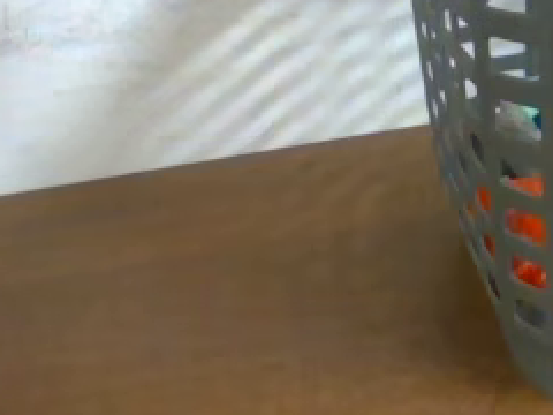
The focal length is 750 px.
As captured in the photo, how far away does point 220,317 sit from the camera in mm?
432

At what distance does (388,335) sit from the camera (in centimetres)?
39.5

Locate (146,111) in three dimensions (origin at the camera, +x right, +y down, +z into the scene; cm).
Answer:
(-10.5, -7.7, 61.4)

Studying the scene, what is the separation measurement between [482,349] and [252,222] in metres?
0.21

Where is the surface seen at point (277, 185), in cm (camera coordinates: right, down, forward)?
(0.1, -1.6, 57.3)

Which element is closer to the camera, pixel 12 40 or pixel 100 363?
pixel 100 363

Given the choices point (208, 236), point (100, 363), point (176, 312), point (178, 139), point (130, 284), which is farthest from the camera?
point (178, 139)

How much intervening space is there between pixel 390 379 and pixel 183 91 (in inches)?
12.90

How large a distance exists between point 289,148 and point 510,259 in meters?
0.33

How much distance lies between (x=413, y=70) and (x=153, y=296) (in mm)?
292

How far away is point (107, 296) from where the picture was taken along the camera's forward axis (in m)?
0.47

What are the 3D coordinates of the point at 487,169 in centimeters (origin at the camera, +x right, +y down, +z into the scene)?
(8.7, -1.5, 31.0)

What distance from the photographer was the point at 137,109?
0.61 m

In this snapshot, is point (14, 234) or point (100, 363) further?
point (14, 234)

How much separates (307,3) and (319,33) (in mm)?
25

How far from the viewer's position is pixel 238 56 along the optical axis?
59.9cm

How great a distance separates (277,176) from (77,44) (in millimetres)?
185

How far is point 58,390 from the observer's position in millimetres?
395

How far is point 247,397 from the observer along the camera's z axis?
0.37 m

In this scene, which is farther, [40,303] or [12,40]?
[12,40]

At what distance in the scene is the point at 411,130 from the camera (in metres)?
0.63

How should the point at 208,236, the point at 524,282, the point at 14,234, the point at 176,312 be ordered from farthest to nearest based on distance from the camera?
the point at 14,234 > the point at 208,236 > the point at 176,312 > the point at 524,282

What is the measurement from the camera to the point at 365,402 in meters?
0.35
